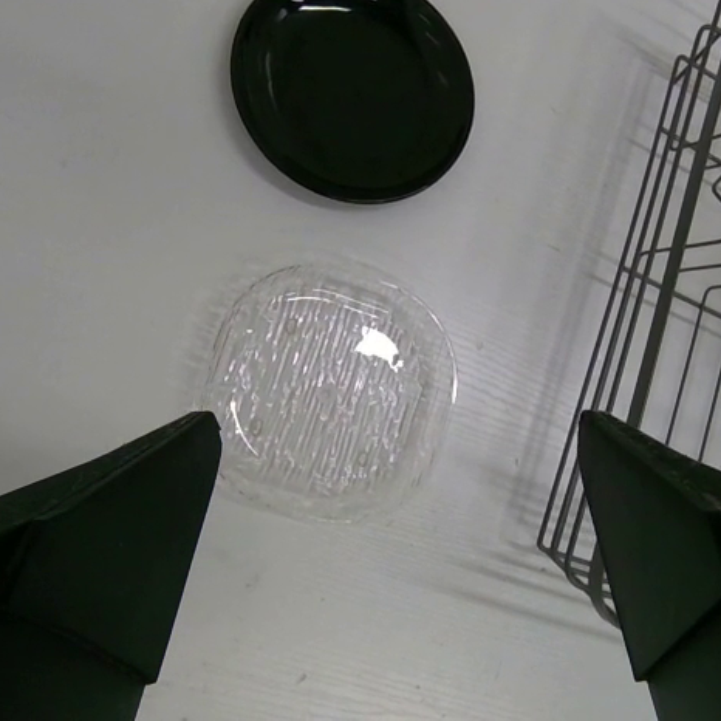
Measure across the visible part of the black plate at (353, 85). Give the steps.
Real span ≈ 14.7 cm
Edge pixels: (234, 90), (472, 90)
Span in the image = 472 - 234 = 238 px
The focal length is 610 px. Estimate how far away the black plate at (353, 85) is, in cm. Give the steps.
Distance = focal length * real span / span in the image = 610 * 14.7 / 238 = 37.7 cm
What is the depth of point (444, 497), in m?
0.380
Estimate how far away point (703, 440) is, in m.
0.435
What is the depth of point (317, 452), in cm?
35.8
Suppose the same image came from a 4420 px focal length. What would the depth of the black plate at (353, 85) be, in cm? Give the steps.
Distance = focal length * real span / span in the image = 4420 * 14.7 / 238 = 273.0 cm
